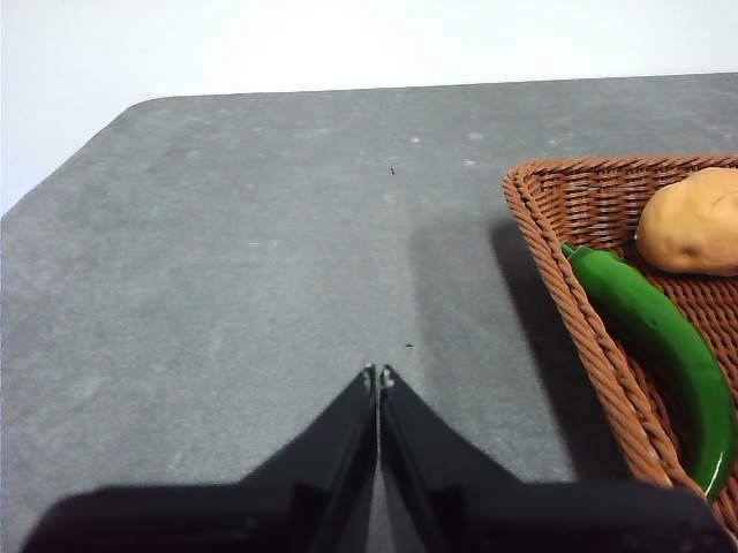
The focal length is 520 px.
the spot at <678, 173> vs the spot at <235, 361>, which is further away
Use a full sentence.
Of the pair the spot at <678, 173> and the spot at <235, 361>, the one farther out is the spot at <678, 173>.
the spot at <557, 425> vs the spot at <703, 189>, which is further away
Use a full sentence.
Of the pair the spot at <557, 425> and the spot at <703, 189>, the one farther out is the spot at <703, 189>.
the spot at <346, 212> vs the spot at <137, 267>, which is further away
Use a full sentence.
Of the pair the spot at <346, 212> and the spot at <137, 267>, the one farther out is the spot at <346, 212>.
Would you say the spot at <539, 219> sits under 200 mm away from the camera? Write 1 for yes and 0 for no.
0
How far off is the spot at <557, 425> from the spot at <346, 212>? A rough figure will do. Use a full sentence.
The spot at <346, 212> and the spot at <557, 425> sit about 253 mm from each other.
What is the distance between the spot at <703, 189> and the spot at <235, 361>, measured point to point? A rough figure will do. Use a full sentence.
Taking depth into account, the spot at <703, 189> and the spot at <235, 361> are 289 mm apart.
